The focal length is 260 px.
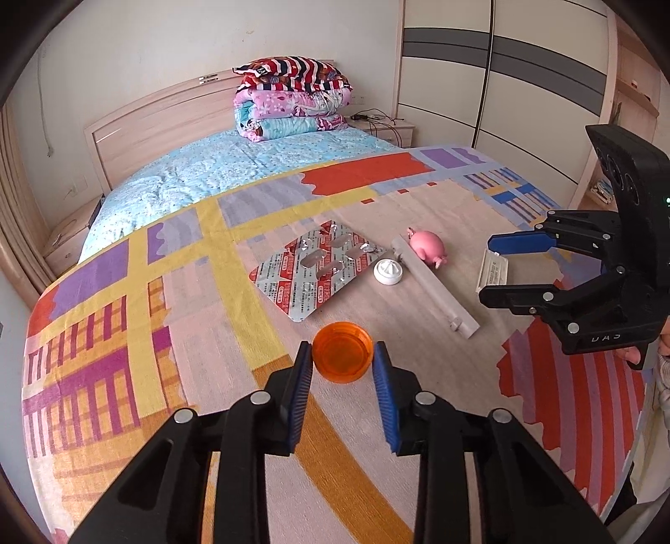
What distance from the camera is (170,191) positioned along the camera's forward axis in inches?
33.59

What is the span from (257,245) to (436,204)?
0.629ft

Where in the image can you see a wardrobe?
(523, 83)

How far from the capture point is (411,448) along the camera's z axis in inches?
2.52

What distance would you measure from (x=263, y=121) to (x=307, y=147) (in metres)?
0.362

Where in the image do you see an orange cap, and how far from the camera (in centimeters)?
(343, 352), 12.1 centimeters

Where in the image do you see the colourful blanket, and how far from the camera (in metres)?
(167,293), 0.172 metres

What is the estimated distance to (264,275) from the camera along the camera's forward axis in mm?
178

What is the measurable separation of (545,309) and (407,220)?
155mm

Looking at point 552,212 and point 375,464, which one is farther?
point 552,212

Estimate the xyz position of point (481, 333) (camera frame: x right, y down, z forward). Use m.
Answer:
(0.099, 0.034, 0.161)

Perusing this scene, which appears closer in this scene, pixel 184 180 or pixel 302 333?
pixel 302 333

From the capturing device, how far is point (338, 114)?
134.3 cm

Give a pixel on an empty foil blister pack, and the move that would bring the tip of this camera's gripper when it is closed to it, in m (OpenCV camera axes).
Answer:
(312,272), offset (-0.021, -0.044, 0.049)

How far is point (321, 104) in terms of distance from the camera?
119.3cm

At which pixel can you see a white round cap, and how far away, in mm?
[389, 272], 184 mm

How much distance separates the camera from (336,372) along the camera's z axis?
11.5 cm

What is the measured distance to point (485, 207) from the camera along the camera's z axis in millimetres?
268

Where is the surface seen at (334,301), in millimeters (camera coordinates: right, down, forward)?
(-5, 11, 175)

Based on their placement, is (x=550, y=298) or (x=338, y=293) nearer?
(x=550, y=298)

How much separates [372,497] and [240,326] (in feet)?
0.430

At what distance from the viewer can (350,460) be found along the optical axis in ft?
0.365

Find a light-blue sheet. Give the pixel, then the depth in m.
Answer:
(201,167), 0.997 m
